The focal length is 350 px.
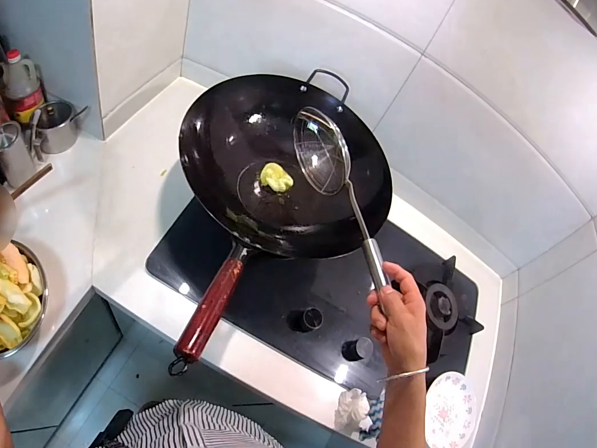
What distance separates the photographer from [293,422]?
117.8 cm

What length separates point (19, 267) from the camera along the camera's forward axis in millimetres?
412

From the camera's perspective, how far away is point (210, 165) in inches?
21.13

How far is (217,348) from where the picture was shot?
55.4cm

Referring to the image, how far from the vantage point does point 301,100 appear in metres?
0.735

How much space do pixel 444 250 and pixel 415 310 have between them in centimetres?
57.3

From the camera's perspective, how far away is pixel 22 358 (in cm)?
41.9

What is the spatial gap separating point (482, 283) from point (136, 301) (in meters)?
0.904

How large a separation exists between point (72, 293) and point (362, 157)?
1.892ft

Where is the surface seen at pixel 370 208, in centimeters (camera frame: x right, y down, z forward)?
(11.2, -2.5, 53.5)

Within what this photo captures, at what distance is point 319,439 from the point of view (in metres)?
1.216

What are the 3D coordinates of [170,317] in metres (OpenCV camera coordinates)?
(-0.217, 0.163, 0.558)

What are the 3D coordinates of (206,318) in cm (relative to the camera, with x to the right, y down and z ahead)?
(-10.4, 11.0, 38.6)

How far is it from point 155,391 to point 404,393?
1.093 meters

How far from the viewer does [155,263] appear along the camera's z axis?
598mm

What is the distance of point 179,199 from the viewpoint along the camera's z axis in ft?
2.346

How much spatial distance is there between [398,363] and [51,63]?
86.2cm

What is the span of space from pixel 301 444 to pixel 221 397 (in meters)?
0.410
